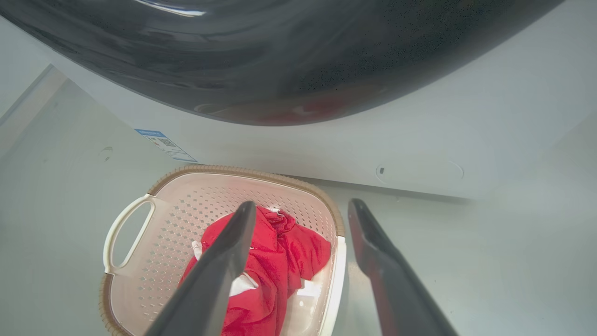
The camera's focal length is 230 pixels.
**Question:** Quick one: depth of the spot at (346, 303)? Report lengths in inches. Digits only.
**Answer:** 12.9

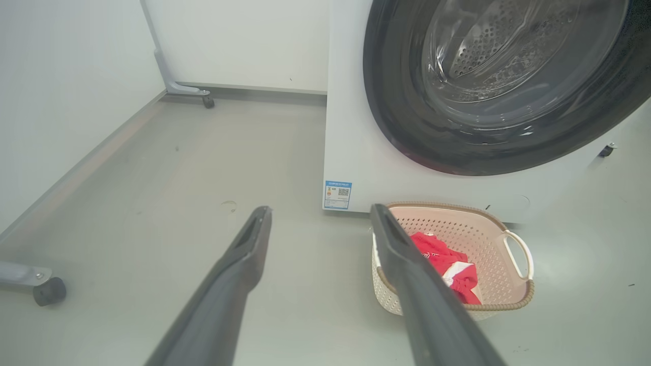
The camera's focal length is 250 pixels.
**Question:** Quick one: depth of the spot at (298, 145)? Report lengths in inches. Digits only.
**Answer:** 39.2

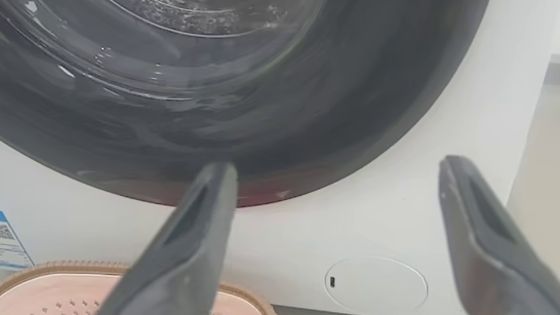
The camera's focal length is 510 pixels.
**Question:** Quick one: depth of the spot at (261, 170)? Report lengths in inches. Digits only.
**Answer:** 16.1

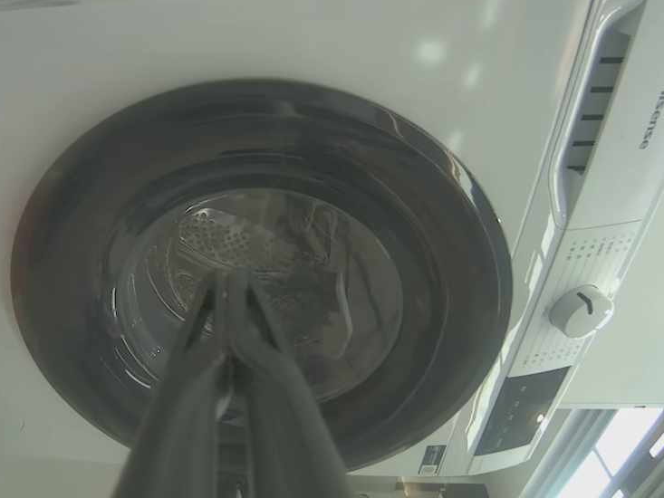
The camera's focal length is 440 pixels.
**Question:** Quick one: depth of the spot at (326, 327)? Report lengths in inches. Digits only.
**Answer:** 20.3

